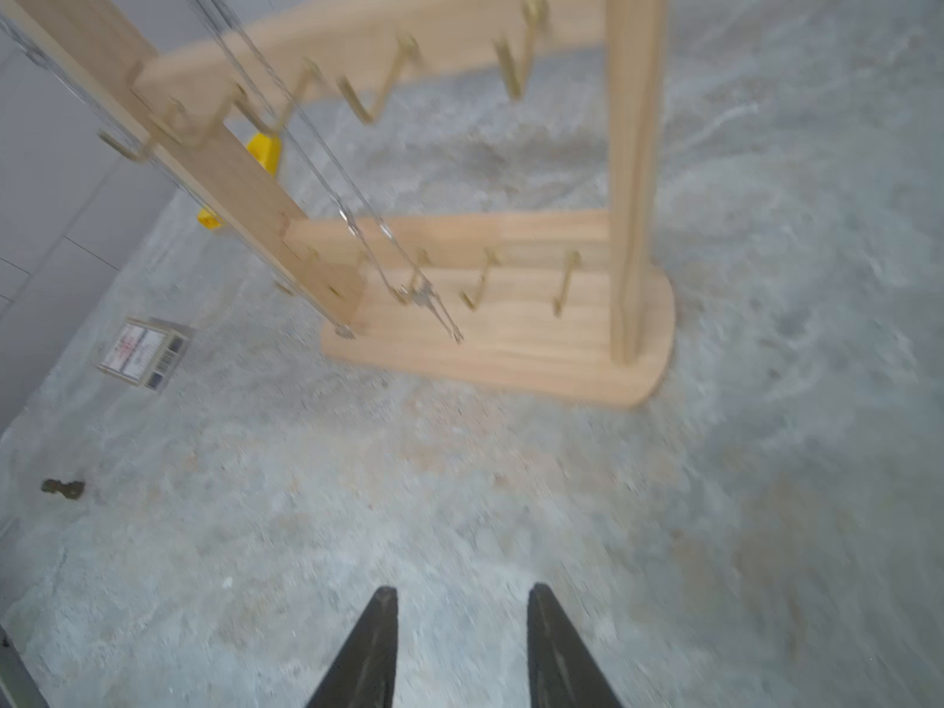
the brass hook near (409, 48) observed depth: 0.118 m
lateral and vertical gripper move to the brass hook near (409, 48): 0.017 m left / 0.116 m up
